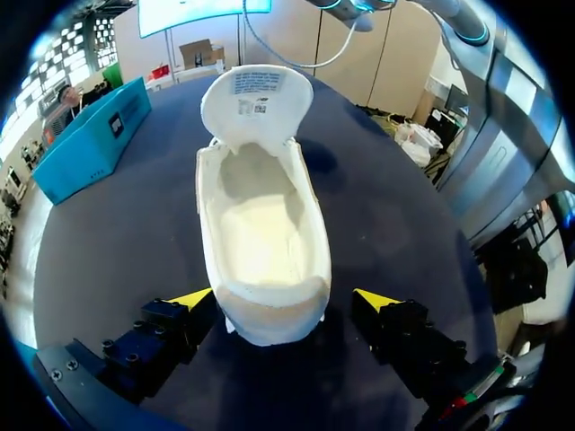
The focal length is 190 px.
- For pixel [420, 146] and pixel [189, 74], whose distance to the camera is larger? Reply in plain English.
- Given pixel [420, 146] and pixel [189, 74], the farther one from the lens is pixel [420, 146].
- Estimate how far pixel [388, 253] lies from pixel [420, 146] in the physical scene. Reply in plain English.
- The actual distance between pixel [420, 146] and pixel [388, 253] is close to 2016 millimetres.
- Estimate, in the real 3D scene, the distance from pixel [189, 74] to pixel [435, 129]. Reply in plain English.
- From pixel [189, 74] to pixel [435, 129] it is 2745 millimetres.
